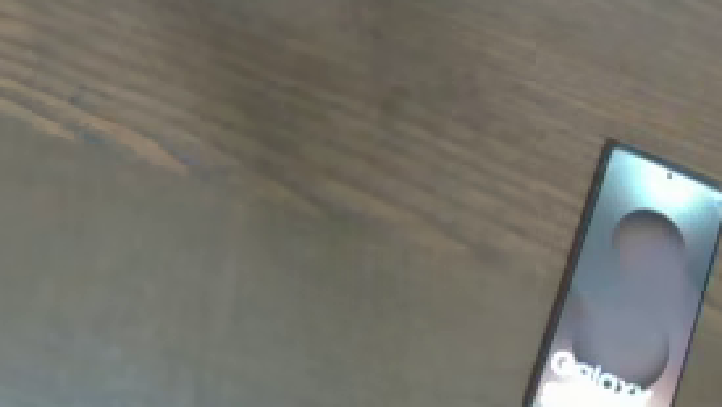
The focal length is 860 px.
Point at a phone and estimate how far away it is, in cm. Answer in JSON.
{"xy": [647, 240], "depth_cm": 47.7}
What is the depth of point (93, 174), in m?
0.451
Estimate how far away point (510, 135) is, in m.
0.488
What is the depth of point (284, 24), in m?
0.483
